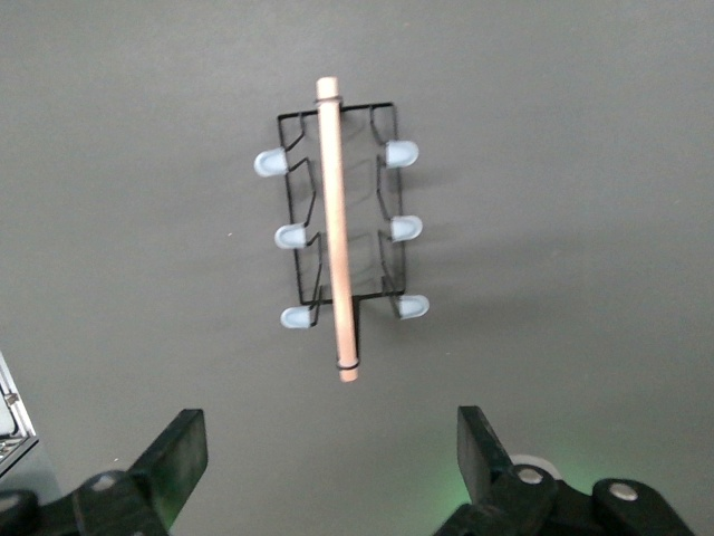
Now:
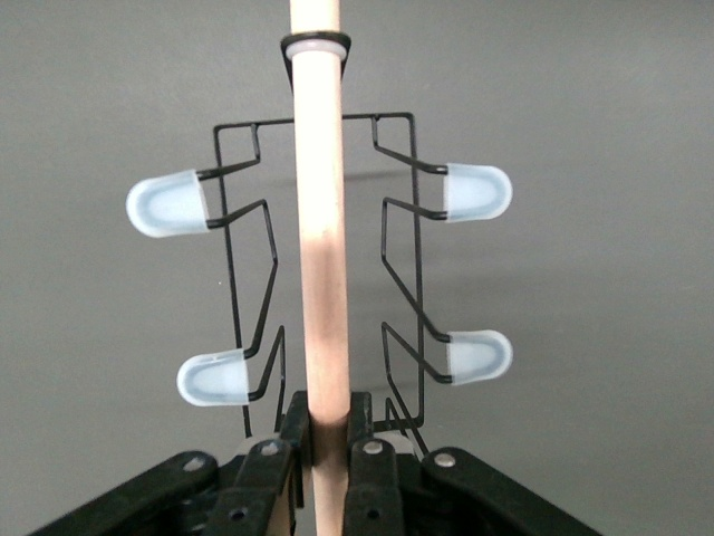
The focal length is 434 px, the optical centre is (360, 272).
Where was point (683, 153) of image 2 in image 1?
[665, 65]
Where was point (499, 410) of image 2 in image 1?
[501, 333]
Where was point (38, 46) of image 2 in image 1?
[37, 22]
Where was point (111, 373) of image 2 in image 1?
[140, 326]
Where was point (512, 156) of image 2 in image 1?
[495, 86]
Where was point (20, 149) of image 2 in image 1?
[34, 123]
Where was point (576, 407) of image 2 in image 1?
[574, 324]
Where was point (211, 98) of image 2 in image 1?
[202, 57]
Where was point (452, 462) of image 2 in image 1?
on the gripper
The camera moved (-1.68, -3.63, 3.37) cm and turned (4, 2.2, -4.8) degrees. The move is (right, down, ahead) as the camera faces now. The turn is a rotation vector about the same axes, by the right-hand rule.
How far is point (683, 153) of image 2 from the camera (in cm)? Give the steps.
Same point in image 1: (665, 65)
Lens distortion: small
With the camera's turn undone = (665, 65) rotated by (-4, -2.2, 4.8) degrees = (647, 130)
Shift in x = 647 − 683 = -36 px
Pixels from centre = 647 − 360 = 287 px
Depth = (focal length × move right − pixels from centre × move ahead) ÷ shift = (434 × (-1.68) − 287 × 3.37) ÷ (-36) = (-729.12 − 967.19) ÷ (-36) = -1696.31 ÷ (-36) = 47.1 cm
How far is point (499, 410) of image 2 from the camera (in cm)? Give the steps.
Same point in image 1: (501, 333)
Lens distortion: small
With the camera's turn undone = (501, 333) rotated by (-4, -2.2, 4.8) degrees = (478, 374)
Shift in y = 374 − 410 = -36 px
Pixels from centre = 374 − 272 = 102 px
Depth = (focal length × move down − pixels from centre × move ahead) ÷ shift = (434 × (-3.63) − 102 × 3.37) ÷ (-36) = (-1575.42 − 343.74) ÷ (-36) = -1919.16 ÷ (-36) = 53.3 cm
